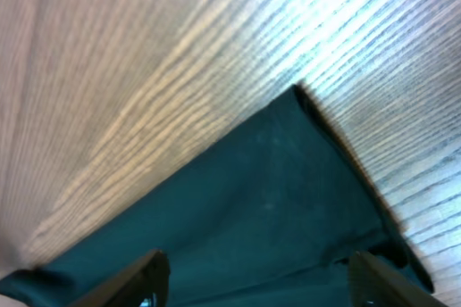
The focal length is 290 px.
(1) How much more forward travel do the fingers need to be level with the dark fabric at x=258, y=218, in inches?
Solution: Roughly 5 in.
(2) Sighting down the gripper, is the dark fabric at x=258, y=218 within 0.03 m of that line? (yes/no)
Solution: no
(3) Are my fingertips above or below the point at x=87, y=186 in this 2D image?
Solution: Below.
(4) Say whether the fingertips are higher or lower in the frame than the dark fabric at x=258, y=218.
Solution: Lower.
